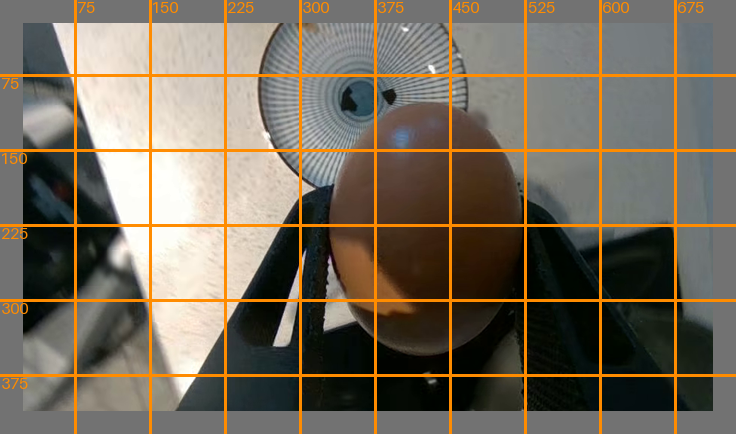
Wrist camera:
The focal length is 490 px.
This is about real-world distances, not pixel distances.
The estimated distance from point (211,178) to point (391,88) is 17.6 cm.
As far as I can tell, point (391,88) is 43.1 cm from the camera.
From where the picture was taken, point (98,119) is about 39.7 cm away.
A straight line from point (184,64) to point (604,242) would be 43.0 cm long.
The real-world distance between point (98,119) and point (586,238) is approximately 46.5 cm.
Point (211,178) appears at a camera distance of 41.9 cm.
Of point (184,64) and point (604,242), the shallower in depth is point (184,64).
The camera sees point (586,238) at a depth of 49.0 cm.
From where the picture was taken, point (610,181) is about 49.5 cm away.
